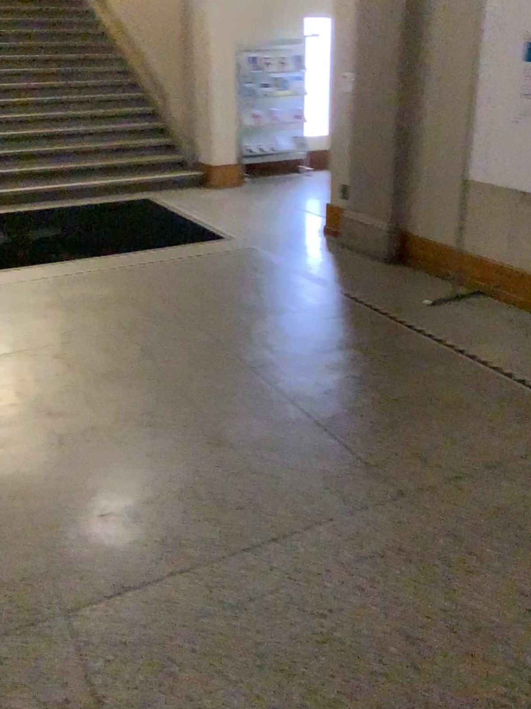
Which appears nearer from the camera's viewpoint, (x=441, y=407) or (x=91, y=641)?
(x=91, y=641)

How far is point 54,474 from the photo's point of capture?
266 cm

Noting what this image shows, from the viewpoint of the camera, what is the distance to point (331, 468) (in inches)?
107

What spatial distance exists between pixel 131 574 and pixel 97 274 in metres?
3.12

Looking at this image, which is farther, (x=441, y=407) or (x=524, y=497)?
(x=441, y=407)

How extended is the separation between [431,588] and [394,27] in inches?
153

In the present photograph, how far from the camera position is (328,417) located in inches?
120

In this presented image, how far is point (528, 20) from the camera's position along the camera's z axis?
3518 millimetres

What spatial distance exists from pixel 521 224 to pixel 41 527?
3.06 metres

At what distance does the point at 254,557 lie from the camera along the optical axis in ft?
7.37

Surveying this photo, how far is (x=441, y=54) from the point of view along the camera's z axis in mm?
4492

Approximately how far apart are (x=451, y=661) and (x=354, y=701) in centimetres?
29

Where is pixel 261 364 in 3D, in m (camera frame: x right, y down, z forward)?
(-0.02, 0.05, 3.56)

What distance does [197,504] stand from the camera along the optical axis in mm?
2507

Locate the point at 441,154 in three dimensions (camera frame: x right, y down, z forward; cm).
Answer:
(117, -133, 469)

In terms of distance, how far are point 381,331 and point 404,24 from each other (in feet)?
7.32

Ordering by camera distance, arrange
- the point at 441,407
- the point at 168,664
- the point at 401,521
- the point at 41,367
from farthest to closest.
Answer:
the point at 41,367 > the point at 441,407 > the point at 401,521 > the point at 168,664

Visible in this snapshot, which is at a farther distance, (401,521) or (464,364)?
(464,364)

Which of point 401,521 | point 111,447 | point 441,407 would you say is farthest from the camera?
point 441,407

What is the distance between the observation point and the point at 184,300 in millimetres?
4436

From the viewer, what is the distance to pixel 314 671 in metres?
1.85

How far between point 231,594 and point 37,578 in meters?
0.59

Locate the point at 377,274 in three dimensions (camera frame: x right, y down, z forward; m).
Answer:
(0.79, -0.56, 4.94)
